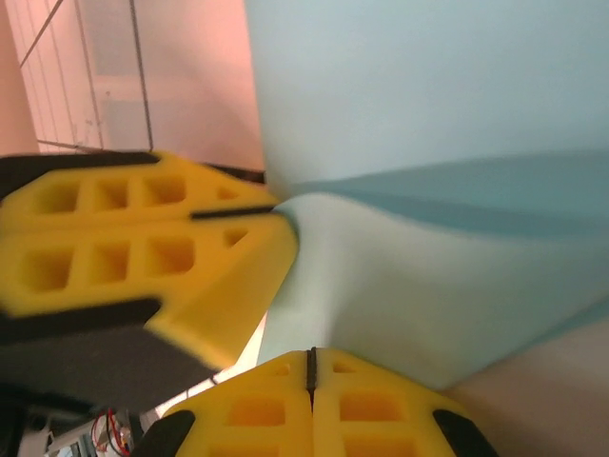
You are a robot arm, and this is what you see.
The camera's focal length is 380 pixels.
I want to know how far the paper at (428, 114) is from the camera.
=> 0.065 metres
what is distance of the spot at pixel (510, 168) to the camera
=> 0.056 metres
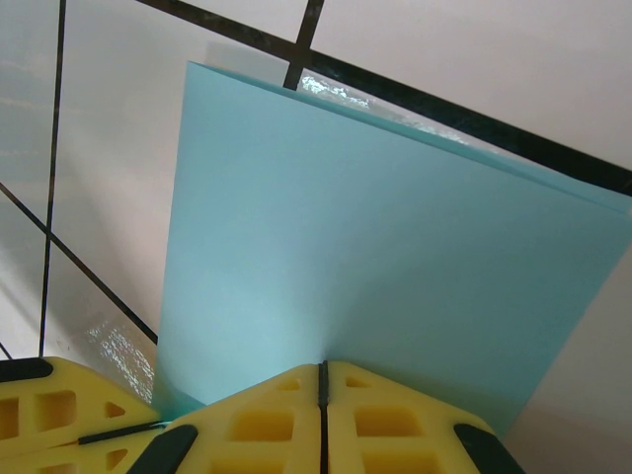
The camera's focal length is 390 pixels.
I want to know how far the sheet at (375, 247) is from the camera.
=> 0.083 metres
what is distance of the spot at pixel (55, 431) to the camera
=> 0.107 metres
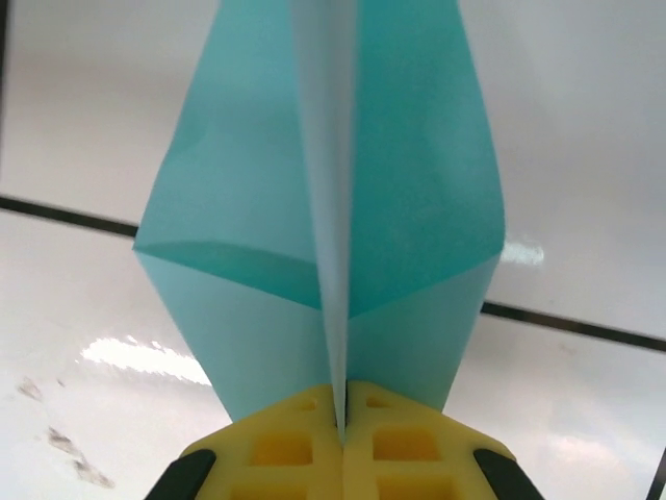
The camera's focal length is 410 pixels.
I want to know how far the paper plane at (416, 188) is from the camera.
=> 0.101 metres
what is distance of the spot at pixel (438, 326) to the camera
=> 0.109 metres
